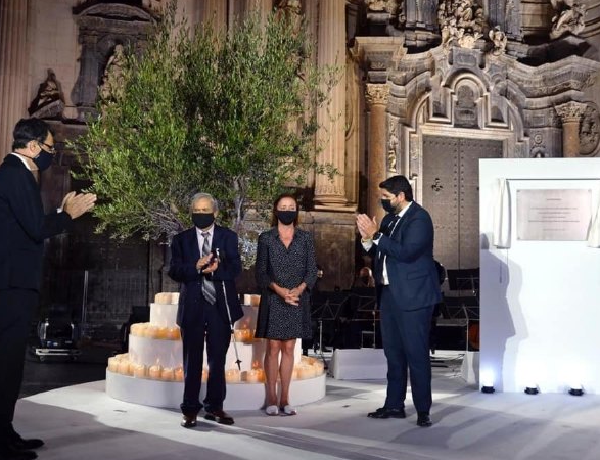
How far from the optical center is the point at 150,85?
942 cm

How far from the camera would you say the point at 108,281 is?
52.8 ft

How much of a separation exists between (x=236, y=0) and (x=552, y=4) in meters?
8.90

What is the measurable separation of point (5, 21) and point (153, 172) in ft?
28.8

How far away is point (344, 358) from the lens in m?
9.28

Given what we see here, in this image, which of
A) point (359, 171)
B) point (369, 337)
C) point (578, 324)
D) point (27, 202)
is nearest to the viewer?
point (27, 202)

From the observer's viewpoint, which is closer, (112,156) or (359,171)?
(112,156)

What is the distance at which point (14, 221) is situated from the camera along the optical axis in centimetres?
469

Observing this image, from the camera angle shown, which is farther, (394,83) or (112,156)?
(394,83)

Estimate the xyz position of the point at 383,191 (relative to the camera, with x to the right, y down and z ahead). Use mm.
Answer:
(728, -333, 6658)

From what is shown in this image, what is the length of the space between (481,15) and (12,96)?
1185cm

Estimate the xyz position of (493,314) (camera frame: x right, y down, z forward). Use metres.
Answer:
(2.05, 0.89, 8.14)

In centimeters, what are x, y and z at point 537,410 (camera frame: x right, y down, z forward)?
(213, 162, 688)

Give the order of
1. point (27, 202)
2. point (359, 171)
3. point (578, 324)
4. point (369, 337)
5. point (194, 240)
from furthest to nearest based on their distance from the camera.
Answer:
point (359, 171) → point (369, 337) → point (578, 324) → point (194, 240) → point (27, 202)

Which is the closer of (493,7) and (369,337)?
(369,337)

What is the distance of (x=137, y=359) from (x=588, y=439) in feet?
13.5

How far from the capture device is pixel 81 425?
585cm

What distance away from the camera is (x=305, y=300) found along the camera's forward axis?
6650 mm

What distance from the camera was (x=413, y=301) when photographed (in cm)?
614

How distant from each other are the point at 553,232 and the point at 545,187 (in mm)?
489

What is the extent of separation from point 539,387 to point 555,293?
1003 mm

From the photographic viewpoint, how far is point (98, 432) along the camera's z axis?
5.55m

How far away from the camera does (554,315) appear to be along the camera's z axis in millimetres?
8114
